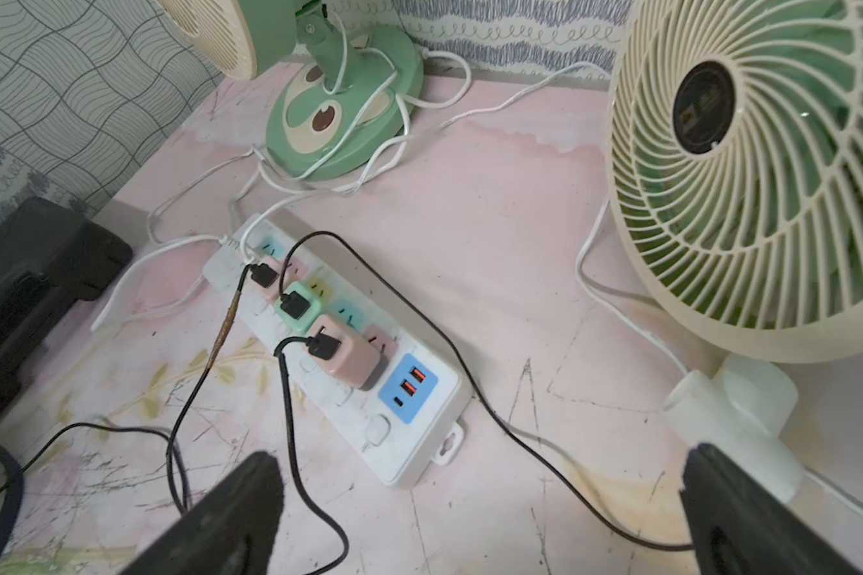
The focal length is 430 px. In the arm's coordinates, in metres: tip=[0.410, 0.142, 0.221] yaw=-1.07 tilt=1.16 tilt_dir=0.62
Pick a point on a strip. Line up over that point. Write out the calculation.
Strip: at (420, 447)
Spot straight below the gripper: (570, 554)
Offset right in the image ≈ -0.086 m
Offset up in the image ≈ 0.052 m
Image right, in the arm's axes = (cos(yaw), sin(yaw)) = (cos(-1.07), sin(-1.07)) = (0.480, -0.877)
Image up, in the arm's axes = (-sin(yaw), cos(yaw)) = (0.877, 0.480)
Move = offset right × image right + offset up × image up = -0.086 × (0.480, -0.877) + 0.052 × (0.877, 0.480) = (0.004, 0.100) m
Target = tip + move = (0.410, 0.142) + (0.004, 0.100) = (0.414, 0.242) m
Distance to move = √(0.004² + 0.100²) = 0.100 m
Already lined up (within 0.02 m)? 0.100 ≥ 0.02, so no
